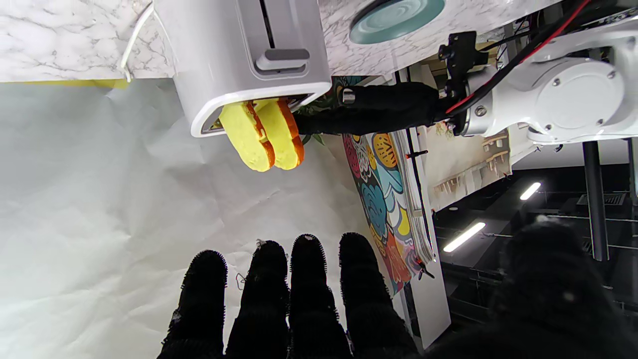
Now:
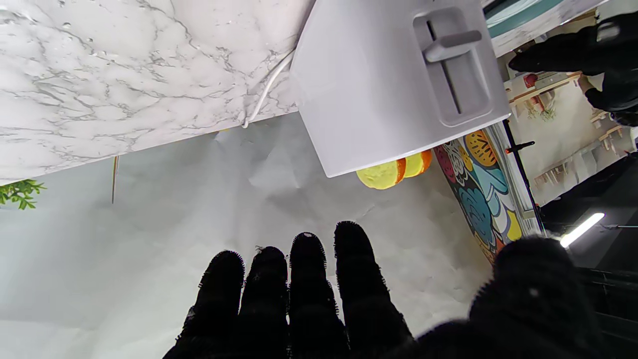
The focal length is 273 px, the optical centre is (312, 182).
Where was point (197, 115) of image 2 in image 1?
[56, 51]
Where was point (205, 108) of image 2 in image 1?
[64, 44]
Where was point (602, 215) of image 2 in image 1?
[483, 225]
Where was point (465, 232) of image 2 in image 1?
[362, 223]
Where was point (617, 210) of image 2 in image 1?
[495, 221]
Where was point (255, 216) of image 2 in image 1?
[149, 187]
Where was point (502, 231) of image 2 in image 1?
[394, 225]
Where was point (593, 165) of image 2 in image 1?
[479, 182]
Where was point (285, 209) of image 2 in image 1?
[185, 184]
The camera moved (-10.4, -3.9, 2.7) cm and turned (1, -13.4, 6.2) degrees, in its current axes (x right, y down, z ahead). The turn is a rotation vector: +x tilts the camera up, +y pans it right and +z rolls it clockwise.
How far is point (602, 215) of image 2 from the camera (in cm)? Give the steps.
Same point in image 1: (483, 225)
Lens distortion: too large to triangulate
Estimated depth ≈ 352.8 cm
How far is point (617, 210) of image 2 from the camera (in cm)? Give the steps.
Same point in image 1: (495, 221)
Lens distortion: too large to triangulate
Estimated depth ≈ 353.5 cm
